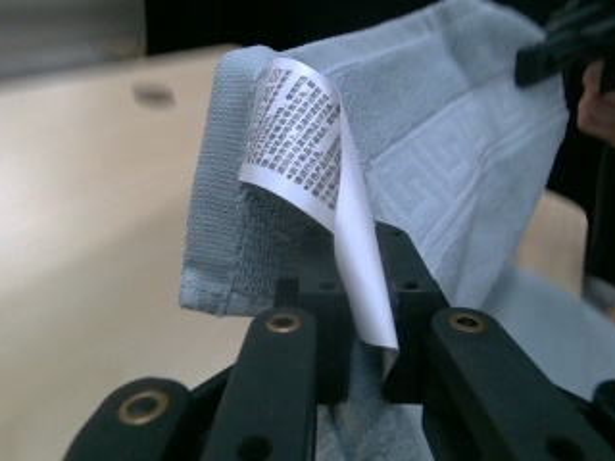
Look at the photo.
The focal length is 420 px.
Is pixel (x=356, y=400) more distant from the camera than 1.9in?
Yes
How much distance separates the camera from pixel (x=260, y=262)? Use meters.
Roughly 0.127m
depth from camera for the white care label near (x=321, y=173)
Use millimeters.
Roughly 109mm
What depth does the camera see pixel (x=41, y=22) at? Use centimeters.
Roughly 142.6cm
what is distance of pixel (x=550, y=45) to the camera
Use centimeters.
Roughly 25.0cm
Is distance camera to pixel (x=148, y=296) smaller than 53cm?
Yes
